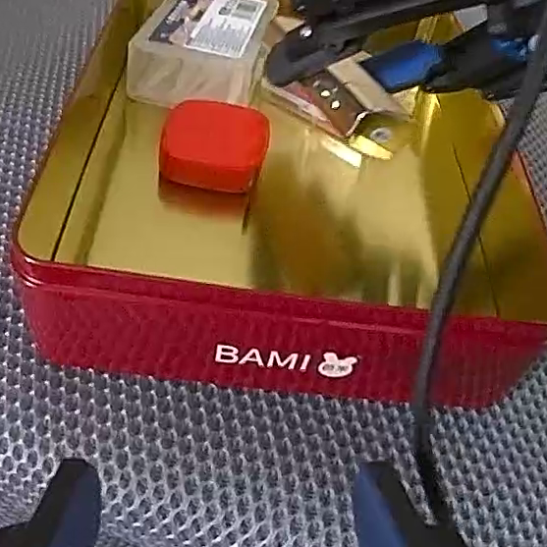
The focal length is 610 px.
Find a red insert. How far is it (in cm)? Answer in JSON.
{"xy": [211, 144], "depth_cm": 24.3}
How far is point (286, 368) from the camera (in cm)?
18.5
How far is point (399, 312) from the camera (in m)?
0.162
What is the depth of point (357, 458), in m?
0.191
